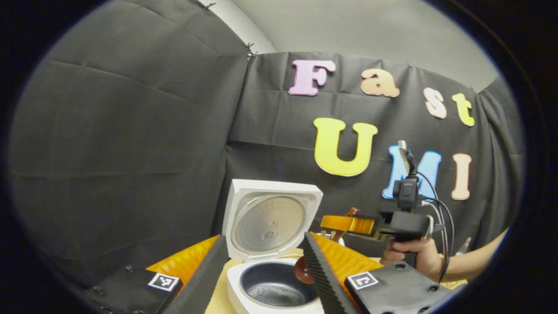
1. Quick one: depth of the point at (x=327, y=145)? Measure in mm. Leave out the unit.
920
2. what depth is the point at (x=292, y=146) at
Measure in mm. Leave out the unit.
972
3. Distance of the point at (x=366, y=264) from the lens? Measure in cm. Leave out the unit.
8.0
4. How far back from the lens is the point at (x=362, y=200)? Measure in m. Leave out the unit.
0.821
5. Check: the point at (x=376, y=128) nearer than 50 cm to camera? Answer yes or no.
no
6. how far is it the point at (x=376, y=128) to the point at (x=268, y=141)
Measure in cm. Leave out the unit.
63.8
